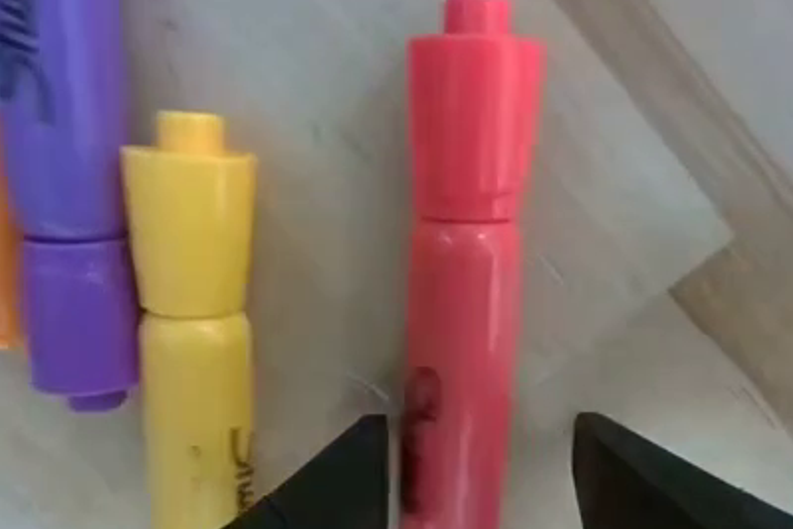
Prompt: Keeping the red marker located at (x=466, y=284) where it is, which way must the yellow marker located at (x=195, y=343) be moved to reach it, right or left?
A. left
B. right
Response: B.

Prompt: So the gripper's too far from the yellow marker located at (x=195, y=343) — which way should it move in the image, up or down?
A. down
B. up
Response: B.

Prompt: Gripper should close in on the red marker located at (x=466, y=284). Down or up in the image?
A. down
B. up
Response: B.

